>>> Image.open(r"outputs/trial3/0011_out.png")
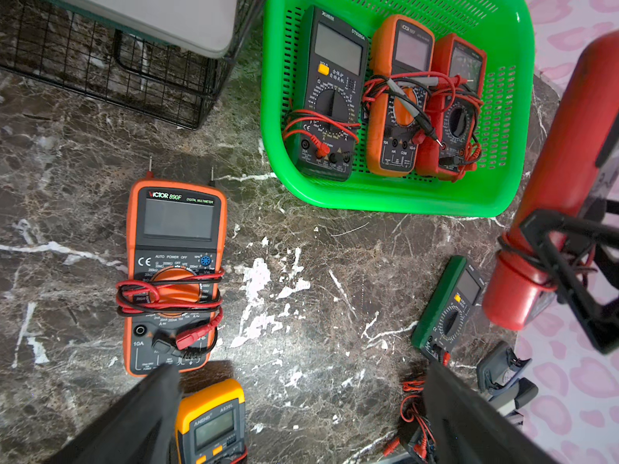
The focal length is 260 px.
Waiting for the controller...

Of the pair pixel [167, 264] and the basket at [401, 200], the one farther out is the basket at [401, 200].
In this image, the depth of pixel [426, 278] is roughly 17.6 inches.
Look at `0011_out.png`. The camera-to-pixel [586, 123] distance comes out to 6.3 inches.
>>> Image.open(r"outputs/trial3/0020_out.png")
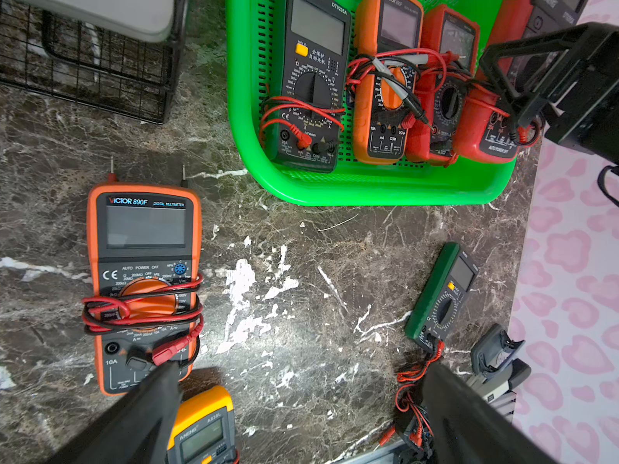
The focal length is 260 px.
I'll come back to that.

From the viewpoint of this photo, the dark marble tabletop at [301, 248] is 12.7 inches away.
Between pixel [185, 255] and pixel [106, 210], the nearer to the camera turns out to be pixel [106, 210].
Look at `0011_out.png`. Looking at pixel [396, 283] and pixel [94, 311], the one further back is pixel [396, 283].
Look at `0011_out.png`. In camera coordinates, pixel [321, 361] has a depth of 14.3 inches.
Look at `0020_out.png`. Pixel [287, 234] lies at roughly 12.3 inches from the camera.
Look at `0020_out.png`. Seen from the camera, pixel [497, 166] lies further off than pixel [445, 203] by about 2.0 inches.
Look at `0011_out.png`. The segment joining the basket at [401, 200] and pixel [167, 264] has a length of 9.2 inches.
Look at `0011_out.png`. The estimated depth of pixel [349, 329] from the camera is 15.0 inches.
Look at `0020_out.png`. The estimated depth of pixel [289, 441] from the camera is 13.9 inches.
